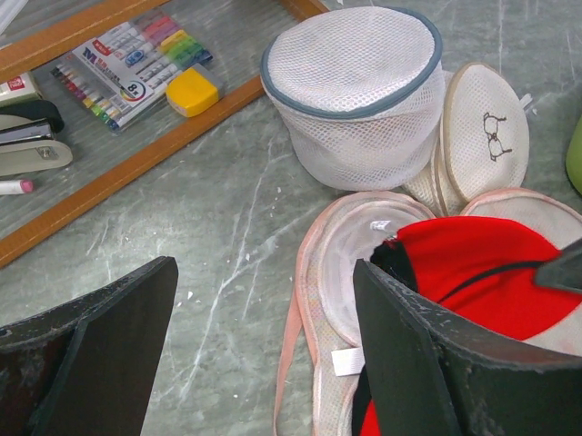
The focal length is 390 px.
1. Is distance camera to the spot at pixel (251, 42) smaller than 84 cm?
yes
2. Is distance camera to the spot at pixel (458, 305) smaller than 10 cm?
no
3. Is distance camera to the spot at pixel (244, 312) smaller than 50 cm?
yes
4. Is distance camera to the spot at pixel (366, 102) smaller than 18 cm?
no
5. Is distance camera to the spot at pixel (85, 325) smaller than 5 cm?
no
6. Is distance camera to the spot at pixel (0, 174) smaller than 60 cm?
yes
